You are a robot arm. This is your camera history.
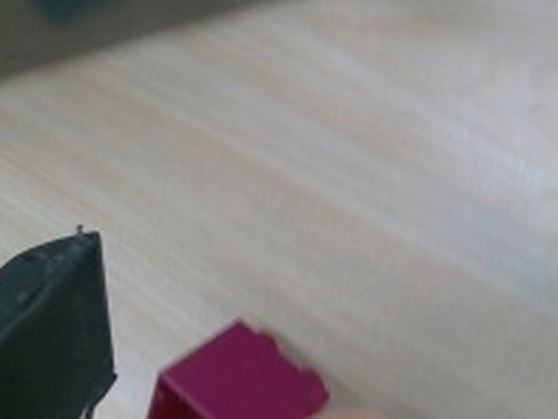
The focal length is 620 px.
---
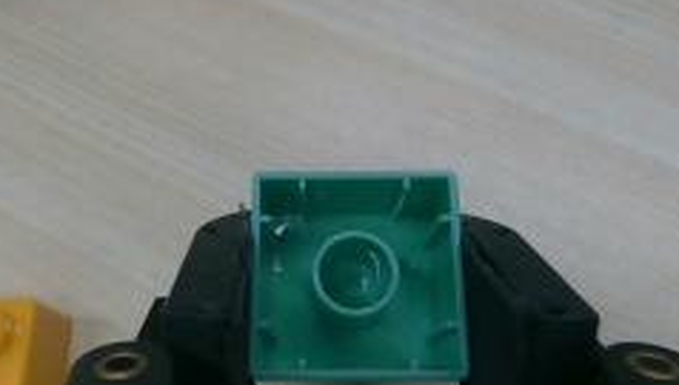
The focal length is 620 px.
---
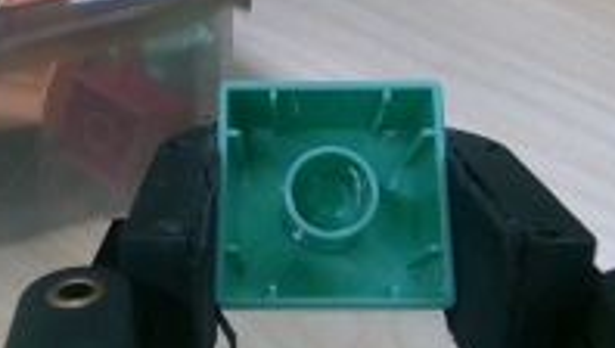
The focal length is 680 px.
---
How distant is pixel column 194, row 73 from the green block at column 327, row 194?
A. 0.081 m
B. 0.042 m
A
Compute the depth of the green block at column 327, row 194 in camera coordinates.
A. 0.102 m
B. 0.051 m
A
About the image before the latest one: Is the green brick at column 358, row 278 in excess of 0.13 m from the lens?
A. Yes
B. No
B
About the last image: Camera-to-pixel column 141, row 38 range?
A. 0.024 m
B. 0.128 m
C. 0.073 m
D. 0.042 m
B
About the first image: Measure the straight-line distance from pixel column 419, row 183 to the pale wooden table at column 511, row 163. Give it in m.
0.027 m
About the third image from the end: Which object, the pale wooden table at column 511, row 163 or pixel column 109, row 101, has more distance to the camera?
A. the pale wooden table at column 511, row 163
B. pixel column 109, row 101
B
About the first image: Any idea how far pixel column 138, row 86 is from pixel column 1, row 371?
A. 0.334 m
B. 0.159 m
B
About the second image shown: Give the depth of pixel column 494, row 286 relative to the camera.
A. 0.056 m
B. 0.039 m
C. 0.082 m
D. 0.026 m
C
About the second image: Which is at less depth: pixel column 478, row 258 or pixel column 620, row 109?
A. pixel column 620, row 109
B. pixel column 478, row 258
B
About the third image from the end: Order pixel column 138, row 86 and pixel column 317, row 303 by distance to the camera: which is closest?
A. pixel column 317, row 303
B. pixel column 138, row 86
A
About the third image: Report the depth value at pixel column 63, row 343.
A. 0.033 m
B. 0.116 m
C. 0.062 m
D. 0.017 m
C
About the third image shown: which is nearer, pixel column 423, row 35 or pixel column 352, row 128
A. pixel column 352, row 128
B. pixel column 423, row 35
A
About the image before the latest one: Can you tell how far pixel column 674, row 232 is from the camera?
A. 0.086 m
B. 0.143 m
B
